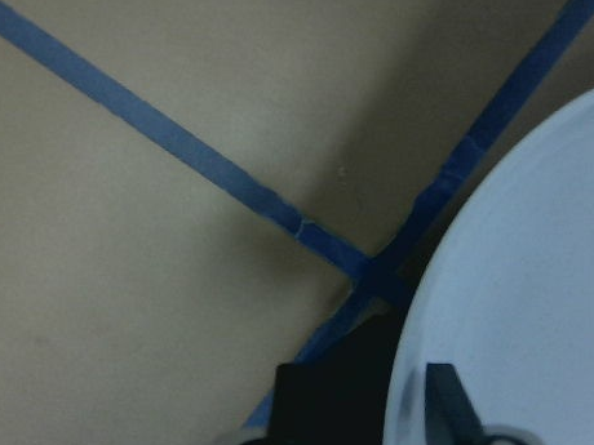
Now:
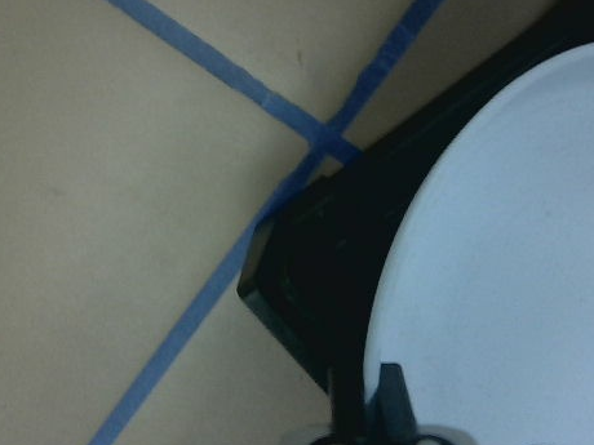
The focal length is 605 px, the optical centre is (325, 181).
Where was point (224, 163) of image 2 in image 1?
[245, 304]
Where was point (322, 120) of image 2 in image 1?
[369, 253]
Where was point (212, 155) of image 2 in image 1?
[231, 295]
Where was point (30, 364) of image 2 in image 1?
out of view
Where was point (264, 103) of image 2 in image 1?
[297, 232]
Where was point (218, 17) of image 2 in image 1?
[243, 129]
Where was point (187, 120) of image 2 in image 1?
[202, 252]
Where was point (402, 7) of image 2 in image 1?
[471, 116]
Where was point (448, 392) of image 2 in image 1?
out of view
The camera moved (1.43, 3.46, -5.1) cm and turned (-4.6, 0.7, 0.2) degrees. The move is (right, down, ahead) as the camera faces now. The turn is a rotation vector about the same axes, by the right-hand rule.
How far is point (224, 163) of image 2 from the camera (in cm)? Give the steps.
Same point in image 1: (245, 304)
Lens distortion: small
Without the rotation = (245, 304) rotated by (4.6, -0.7, -0.2) degrees = (239, 255)
Shift in y = 255 - 163 = 92 px
Pixels from centre = 255 - 181 = 74 px
Depth = (focal length × move down - pixels from centre × move ahead) / shift = (605 × 3.46 - 74 × (-5.1)) / 92 = (2093.3 - (-377.4)) / 92 = 2470.7 / 92 = 26.9 cm
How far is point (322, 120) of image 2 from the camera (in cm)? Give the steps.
Same point in image 1: (369, 253)
Lens distortion: small
Without the rotation = (369, 253) rotated by (4.6, -0.7, -0.2) degrees = (361, 204)
Shift in y = 204 - 120 = 84 px
Pixels from centre = 204 - 181 = 23 px
Depth = (focal length × move down - pixels from centre × move ahead) / shift = (605 × 3.46 - 23 × (-5.1)) / 84 = (2093.3 - (-117.3)) / 84 = 2210.6 / 84 = 26.3 cm
